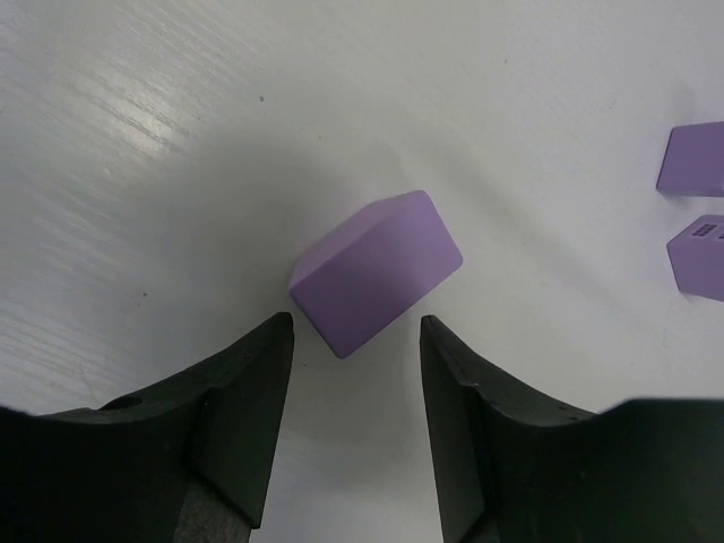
How much further along its pointing direction must the tool tip go to reach the level of the small lilac cube at [697, 248]? Give it in mm.
~59 mm.
What advance is still needed to bring the fingertips level with the small lilac wooden block at [386, 257]? Give it in mm.
~8 mm.
Does the small lilac wooden block at [386, 257] lie left or right of the jaws?
Right.
Horizontal alignment with the small lilac cube at [697, 248] requires moving which way, left or right?
Right.
